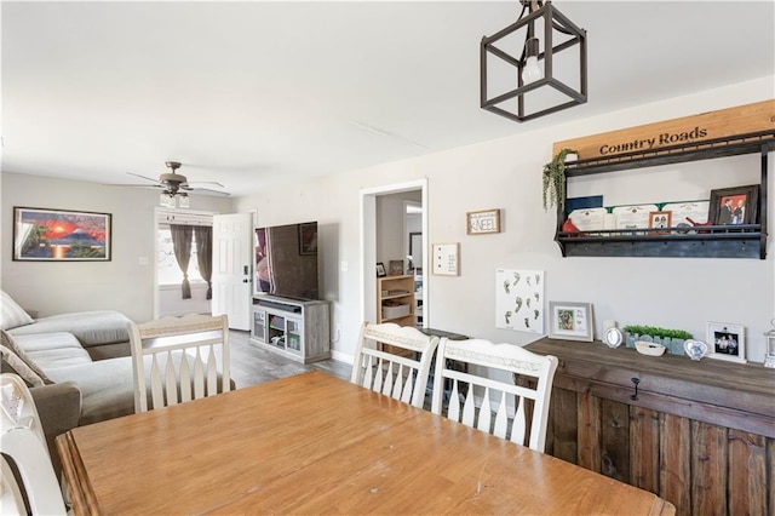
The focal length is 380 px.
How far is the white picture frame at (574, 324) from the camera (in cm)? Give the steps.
Edge pixels: (548, 321), (593, 321)
Real size ≈ 31.9 cm
Size in the image = 593 - 548 = 45 px
Depth = focal length × real size / size in the image = 380 × 31.9 / 45 = 269.4 cm
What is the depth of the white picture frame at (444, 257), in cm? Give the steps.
Edge pixels: (446, 243), (446, 276)
Real size ≈ 30.7 cm
Size in the image = 276 - 243 = 33 px
Depth = focal length × real size / size in the image = 380 × 30.7 / 33 = 353.5 cm
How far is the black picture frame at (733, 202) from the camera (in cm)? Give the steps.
Edge pixels: (709, 204), (759, 204)
Real size ≈ 28.2 cm
Size in the image = 759 - 709 = 50 px
Depth = focal length × real size / size in the image = 380 × 28.2 / 50 = 214.3 cm
